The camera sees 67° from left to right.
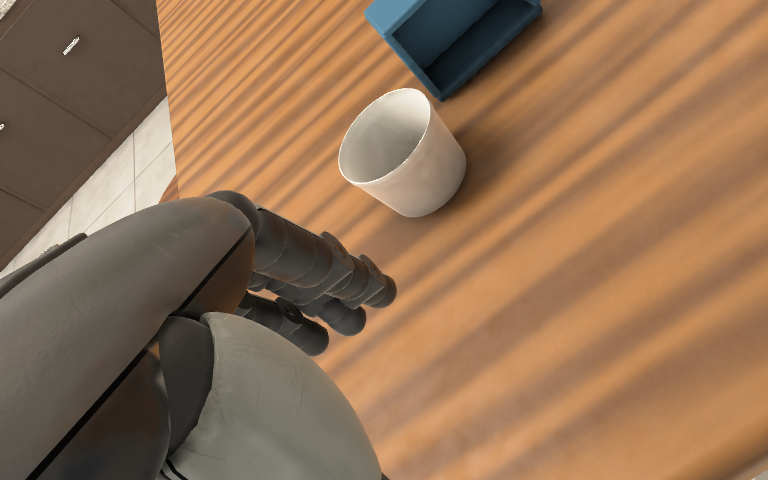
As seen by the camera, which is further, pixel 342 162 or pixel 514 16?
pixel 514 16

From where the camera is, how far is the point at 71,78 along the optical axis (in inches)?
126.11

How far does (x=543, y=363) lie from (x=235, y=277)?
32.8 cm

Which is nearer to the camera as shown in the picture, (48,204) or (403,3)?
(403,3)

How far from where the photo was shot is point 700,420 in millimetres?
316

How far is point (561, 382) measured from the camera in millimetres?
373

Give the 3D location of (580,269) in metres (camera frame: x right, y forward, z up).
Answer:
(0.137, 0.402, -0.021)

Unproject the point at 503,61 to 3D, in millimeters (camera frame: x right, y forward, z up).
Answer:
(115, 555, 172)

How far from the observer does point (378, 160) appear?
0.56 meters

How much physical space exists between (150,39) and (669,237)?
3390 millimetres

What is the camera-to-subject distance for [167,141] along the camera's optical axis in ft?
10.17

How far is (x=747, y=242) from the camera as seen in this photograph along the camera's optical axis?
344mm

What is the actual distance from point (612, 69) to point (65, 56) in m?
3.38

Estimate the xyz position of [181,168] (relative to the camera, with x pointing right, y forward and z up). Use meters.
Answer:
(-0.317, 0.902, 0.112)

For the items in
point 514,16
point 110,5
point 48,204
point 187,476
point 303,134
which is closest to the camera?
point 187,476

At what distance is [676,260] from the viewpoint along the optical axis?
0.36m

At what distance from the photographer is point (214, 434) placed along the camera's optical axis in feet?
0.23

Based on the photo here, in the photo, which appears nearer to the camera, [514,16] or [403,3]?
[403,3]

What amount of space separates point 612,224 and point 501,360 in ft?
0.40

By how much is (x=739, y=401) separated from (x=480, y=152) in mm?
285

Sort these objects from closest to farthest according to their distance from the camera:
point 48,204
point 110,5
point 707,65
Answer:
point 707,65 < point 110,5 < point 48,204

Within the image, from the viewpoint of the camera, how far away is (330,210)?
2.009 feet

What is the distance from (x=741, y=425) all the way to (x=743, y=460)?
1.8cm
